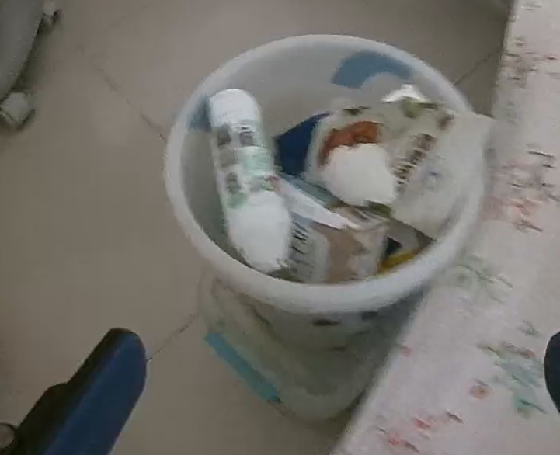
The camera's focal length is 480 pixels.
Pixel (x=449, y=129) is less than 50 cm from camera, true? Yes
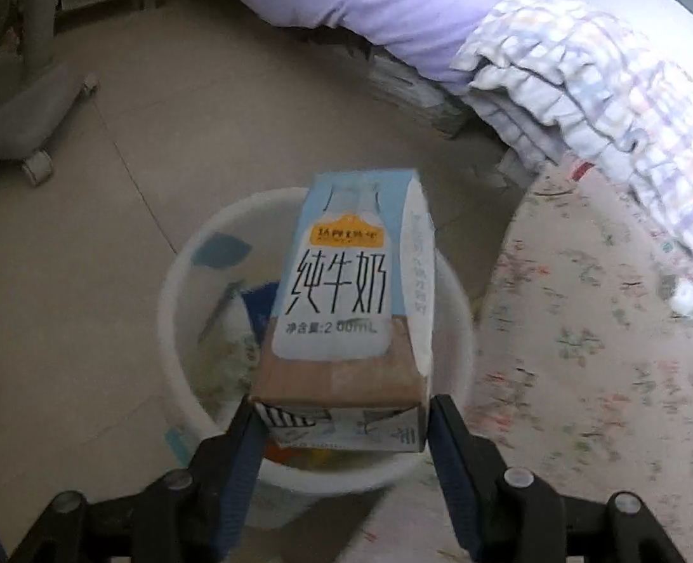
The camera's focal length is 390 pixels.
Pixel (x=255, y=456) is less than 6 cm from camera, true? No
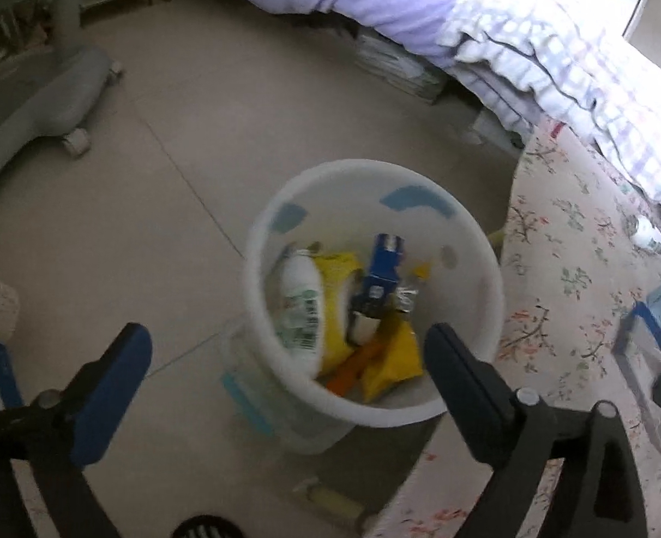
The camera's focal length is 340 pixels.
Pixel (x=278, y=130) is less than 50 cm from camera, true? No
